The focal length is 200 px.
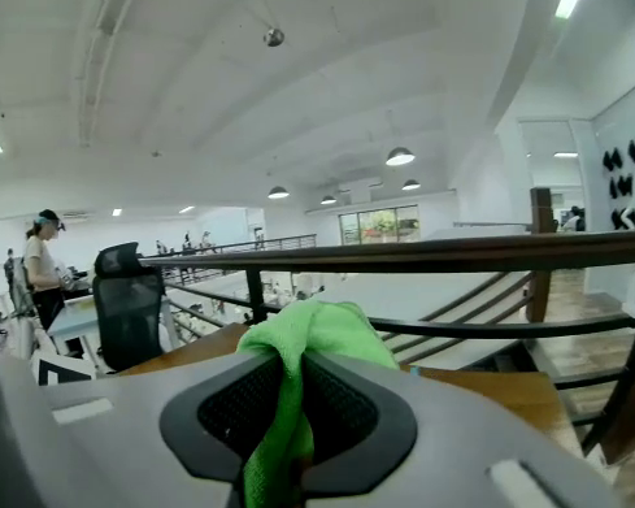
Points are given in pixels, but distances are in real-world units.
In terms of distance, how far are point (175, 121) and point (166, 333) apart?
3.624 metres

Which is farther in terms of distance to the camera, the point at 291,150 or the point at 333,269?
the point at 291,150

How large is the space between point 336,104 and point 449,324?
3850 millimetres

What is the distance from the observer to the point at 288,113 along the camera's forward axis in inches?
123.61

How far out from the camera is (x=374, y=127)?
3.733 meters

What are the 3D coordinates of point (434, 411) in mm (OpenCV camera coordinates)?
(38, 50, 48)

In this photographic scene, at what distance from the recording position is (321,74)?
7.632 feet

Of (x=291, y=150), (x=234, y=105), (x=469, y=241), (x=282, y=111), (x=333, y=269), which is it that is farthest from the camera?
(x=291, y=150)

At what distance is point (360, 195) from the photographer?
598.1 centimetres

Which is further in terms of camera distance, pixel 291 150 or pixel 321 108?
pixel 291 150

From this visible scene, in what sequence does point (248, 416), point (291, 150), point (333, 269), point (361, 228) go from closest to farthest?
point (248, 416), point (333, 269), point (291, 150), point (361, 228)

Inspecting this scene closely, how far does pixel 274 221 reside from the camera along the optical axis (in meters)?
5.831

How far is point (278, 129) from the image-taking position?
354.8cm

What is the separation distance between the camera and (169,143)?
3070mm

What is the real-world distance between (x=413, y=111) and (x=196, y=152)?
4.720 meters

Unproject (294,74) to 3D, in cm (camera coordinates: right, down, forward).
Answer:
(-28.8, -266.0, 226.6)

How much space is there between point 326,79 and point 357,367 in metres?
3.620

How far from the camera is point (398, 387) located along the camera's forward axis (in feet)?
0.211

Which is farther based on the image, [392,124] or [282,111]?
[392,124]

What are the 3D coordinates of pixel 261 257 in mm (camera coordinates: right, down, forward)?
(-209, 15, 709)

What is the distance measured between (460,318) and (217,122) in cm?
464.0

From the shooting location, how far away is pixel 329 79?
2442 mm

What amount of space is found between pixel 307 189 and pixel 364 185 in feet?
5.943
